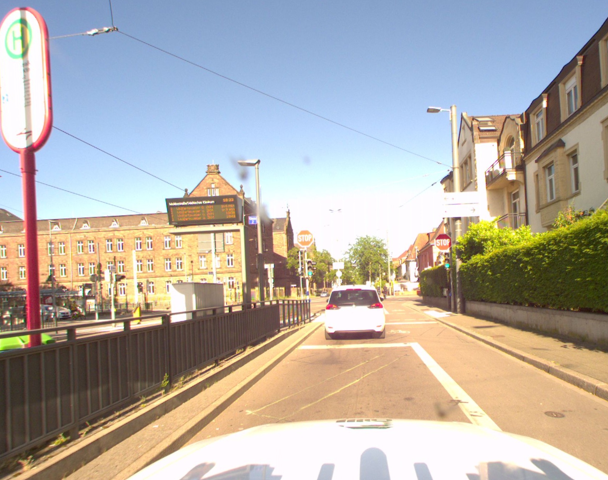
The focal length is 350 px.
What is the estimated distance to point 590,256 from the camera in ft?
20.4

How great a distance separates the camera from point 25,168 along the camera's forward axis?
340 centimetres

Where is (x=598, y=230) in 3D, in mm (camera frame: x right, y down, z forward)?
(5664, -229, 6002)

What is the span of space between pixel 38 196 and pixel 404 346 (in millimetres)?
7526

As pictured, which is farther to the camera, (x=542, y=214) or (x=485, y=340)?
(x=542, y=214)

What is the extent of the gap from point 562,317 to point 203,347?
26.1ft

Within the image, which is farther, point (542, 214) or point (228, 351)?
point (542, 214)

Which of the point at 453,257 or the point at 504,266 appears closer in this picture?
the point at 504,266

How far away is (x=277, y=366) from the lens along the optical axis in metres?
6.88

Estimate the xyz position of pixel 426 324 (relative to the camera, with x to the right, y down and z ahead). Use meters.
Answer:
(4.87, 3.27, 12.91)

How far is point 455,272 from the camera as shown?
16.3m

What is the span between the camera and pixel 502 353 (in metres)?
6.84

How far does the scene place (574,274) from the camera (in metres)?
6.73

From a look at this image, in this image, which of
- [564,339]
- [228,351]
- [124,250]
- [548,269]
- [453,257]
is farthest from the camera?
[124,250]

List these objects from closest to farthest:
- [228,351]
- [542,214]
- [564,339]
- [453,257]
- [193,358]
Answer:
[193,358], [228,351], [564,339], [542,214], [453,257]

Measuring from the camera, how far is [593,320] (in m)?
6.29

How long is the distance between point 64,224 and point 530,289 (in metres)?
76.0

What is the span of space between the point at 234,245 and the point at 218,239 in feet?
102

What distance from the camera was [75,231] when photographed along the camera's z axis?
220ft

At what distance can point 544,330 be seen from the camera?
26.7 ft

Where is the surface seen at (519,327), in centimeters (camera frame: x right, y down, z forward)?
(637, 253, 922)

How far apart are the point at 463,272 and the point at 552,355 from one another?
31.5 feet

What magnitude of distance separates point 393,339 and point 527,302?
13.3 ft
